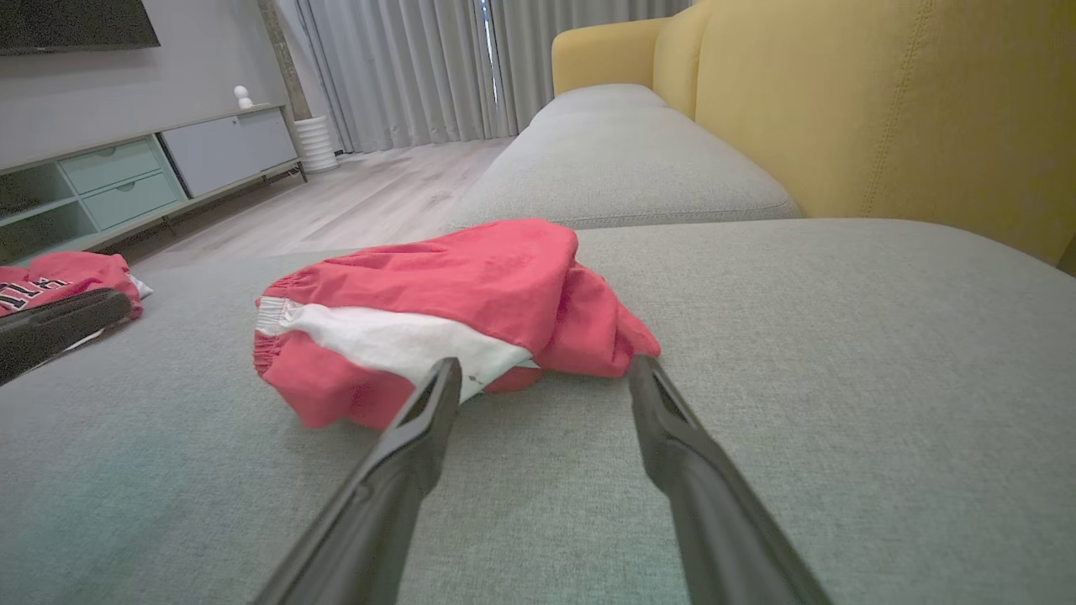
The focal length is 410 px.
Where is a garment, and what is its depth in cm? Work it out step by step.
Location: (480, 295)
Endpoints: (255, 364), (610, 287)
Apparent span = √((610 − 255)² + (364 − 287)²) = 363 px
Real span ≈ 18.8 cm
Depth = focal length × real span / apparent span = 410 × 18.8 / 363 = 21.2 cm
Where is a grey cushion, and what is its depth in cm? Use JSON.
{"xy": [610, 165], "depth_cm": 70.5}
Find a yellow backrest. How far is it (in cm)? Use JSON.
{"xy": [894, 102], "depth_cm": 46.0}
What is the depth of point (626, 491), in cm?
17.9
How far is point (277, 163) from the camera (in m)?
2.576
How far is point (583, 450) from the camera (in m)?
0.196
